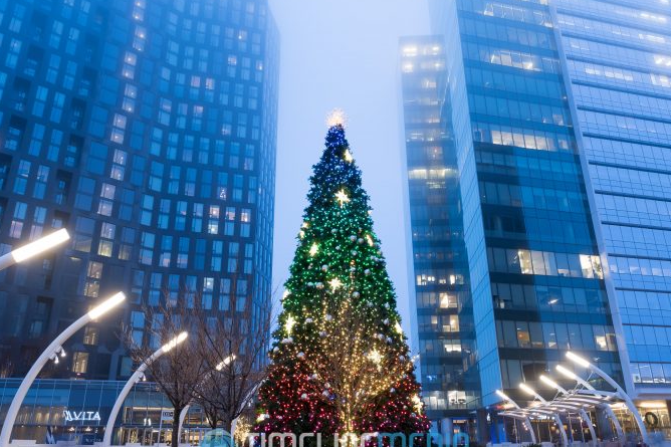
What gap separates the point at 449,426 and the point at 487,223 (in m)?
32.5

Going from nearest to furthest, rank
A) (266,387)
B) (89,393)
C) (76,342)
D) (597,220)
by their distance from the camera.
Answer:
(266,387), (89,393), (597,220), (76,342)

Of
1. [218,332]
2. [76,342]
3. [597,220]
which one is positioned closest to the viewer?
[218,332]

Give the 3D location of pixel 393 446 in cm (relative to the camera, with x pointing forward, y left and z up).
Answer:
(1929, -209, -806)

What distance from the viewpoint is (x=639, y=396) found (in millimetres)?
57346

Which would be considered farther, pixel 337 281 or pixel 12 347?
pixel 12 347

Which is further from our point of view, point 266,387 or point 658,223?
point 658,223

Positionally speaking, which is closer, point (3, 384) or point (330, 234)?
point (330, 234)

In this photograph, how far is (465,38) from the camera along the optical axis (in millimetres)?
75446

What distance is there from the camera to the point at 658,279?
64746 mm

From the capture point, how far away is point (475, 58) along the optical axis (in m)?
74.2

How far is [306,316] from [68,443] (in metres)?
15.2

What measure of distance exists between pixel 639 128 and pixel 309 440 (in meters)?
72.5

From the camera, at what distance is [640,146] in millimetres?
72257

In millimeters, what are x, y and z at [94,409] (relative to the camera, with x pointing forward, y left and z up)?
(54995, 24878, -19225)

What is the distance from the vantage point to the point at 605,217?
219ft

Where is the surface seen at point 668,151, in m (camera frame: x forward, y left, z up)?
(73.16, -45.62, 9.90)

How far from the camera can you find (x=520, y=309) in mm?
61909

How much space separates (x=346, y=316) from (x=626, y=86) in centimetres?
7328

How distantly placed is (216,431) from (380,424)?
597 centimetres

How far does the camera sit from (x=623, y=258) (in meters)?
64.9

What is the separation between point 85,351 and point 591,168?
75876mm

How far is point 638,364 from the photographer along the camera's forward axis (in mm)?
59184
